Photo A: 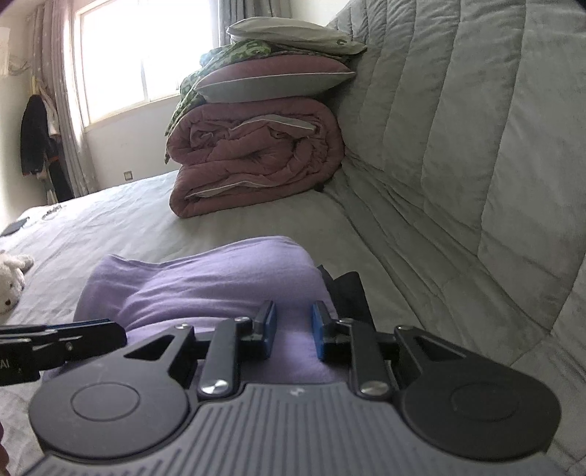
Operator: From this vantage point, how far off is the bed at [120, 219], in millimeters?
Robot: 807 millimeters or so.
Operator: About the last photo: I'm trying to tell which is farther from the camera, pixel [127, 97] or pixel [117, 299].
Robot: Probably pixel [127, 97].
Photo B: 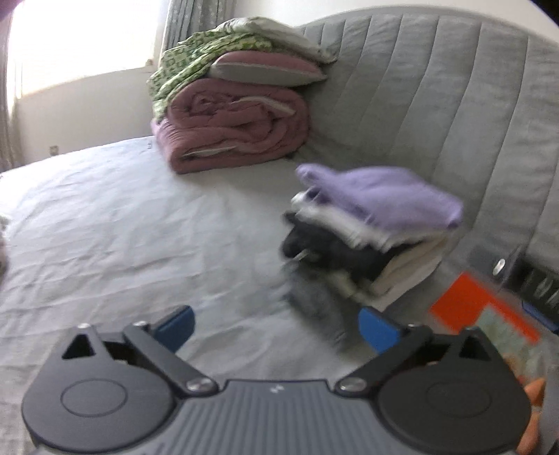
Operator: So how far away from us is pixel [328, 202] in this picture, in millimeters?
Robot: Maybe 303 millimeters.
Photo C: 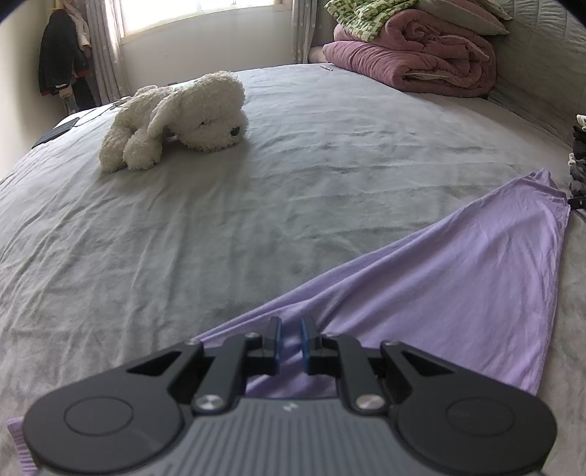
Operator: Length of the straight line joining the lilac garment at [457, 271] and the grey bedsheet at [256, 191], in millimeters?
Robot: I'd say 213 millimeters.
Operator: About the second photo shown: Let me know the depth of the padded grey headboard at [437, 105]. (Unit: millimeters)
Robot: Somewhere near 493 millimeters.
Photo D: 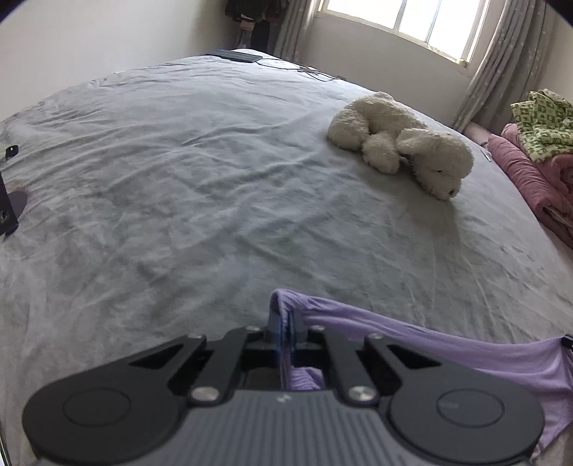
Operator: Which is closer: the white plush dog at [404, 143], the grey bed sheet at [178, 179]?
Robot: The grey bed sheet is in front.
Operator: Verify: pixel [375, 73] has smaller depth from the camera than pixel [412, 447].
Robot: nope
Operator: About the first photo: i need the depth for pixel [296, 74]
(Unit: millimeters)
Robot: That's 617 millimeters.
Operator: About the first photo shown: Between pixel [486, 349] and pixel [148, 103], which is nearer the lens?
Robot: I'd say pixel [486, 349].
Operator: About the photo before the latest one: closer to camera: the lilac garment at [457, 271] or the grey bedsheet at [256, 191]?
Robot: That would be the lilac garment.
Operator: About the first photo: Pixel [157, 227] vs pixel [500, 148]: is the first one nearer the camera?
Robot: nope
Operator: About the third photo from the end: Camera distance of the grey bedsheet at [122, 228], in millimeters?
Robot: Somewhere near 497 millimeters.
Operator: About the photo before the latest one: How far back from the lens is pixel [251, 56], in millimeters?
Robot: Looks like 1765 millimeters.
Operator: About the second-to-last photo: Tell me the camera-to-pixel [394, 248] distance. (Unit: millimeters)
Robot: I'd say 217 millimeters.
